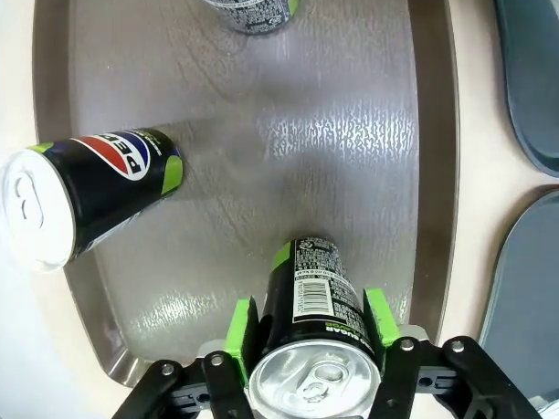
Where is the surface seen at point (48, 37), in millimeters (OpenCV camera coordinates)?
(-177, -132, 184)

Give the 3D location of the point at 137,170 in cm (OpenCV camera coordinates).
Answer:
(-7.0, -1.9, 15.3)

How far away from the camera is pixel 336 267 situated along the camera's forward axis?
16.4 cm

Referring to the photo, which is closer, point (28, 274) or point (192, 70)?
point (192, 70)

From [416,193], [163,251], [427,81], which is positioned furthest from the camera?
[163,251]

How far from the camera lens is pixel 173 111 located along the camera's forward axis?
207 mm

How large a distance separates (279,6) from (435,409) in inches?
14.35

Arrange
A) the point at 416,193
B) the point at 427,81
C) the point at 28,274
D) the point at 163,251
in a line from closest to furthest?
1. the point at 427,81
2. the point at 416,193
3. the point at 163,251
4. the point at 28,274

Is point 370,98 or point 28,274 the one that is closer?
point 370,98

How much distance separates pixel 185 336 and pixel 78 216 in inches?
7.29

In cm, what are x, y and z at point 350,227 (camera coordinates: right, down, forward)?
(4.8, 1.2, 21.9)

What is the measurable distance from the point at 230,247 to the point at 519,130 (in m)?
0.23

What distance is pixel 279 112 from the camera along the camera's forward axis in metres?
0.20

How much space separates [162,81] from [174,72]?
0.01 metres

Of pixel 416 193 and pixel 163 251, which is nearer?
pixel 416 193

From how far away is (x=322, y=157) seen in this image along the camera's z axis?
20.8 cm

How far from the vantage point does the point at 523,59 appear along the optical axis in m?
0.17

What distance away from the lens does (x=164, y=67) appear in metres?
0.20

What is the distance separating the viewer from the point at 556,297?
0.22 m

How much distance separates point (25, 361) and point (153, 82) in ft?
1.35

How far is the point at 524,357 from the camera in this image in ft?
0.79

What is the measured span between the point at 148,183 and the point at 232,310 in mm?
129

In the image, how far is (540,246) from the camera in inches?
8.26
